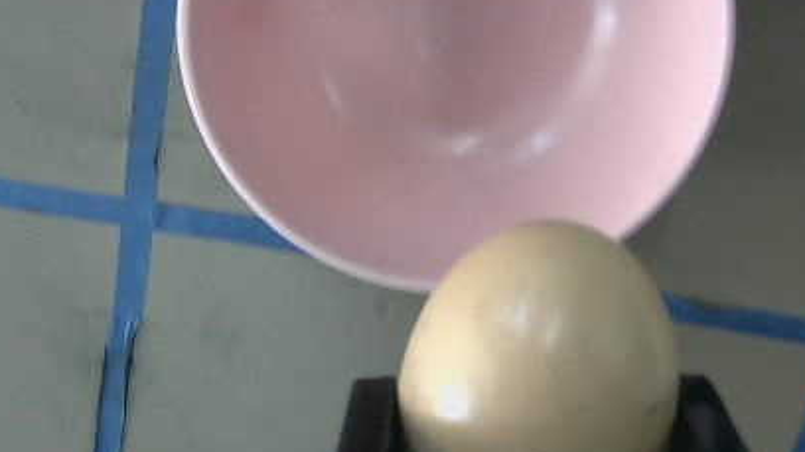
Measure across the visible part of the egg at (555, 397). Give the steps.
Real size: about 4.3 cm
Edge pixels: (399, 397), (675, 397)
Size in pixels = 675 - 399 = 276 px
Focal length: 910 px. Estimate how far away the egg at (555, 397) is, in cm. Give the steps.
Depth = focal length * real size / size in pixels = 910 * 4.3 / 276 = 14.2 cm
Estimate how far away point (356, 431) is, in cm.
13.7
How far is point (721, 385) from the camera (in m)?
0.31
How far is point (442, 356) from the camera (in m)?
0.14
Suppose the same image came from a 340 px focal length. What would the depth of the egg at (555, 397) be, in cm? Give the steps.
Depth = focal length * real size / size in pixels = 340 * 4.3 / 276 = 5.3 cm
